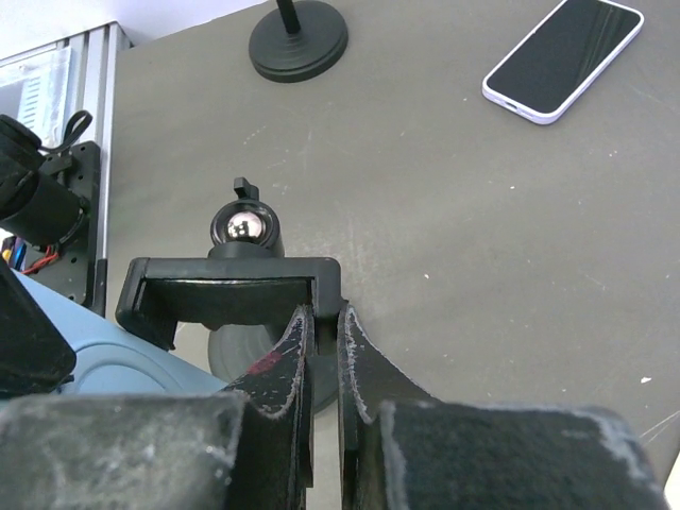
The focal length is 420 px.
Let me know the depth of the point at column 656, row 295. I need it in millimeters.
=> 293 millimeters
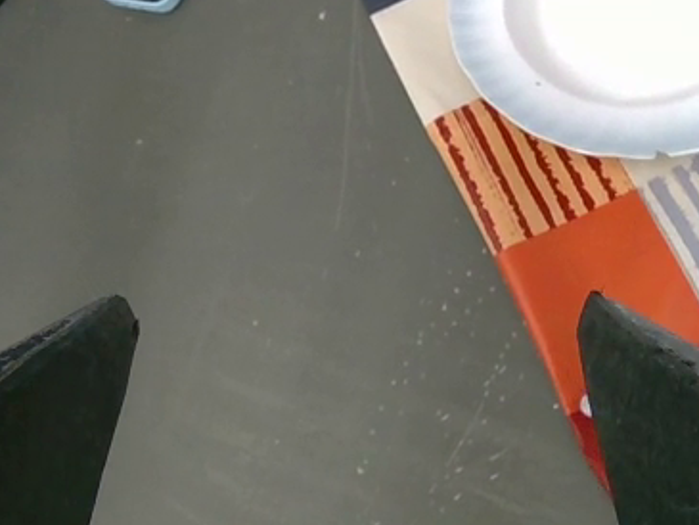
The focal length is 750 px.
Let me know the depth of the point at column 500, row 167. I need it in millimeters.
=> 422 millimeters
